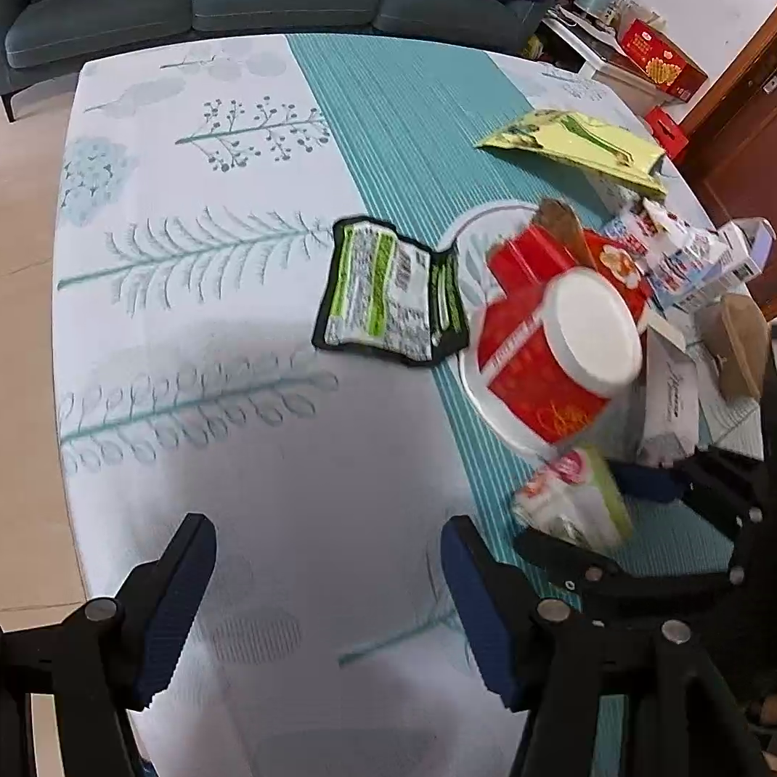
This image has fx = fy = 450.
Q: For a grab at the centre of this view, which way would the grab be too far relative to the crinkled yellow foil bag at (574,148), left or right?
A: left
Q: If the image were rotated by four quarter turns, would the crinkled yellow foil bag at (574,148) sit on the right or left?
A: right
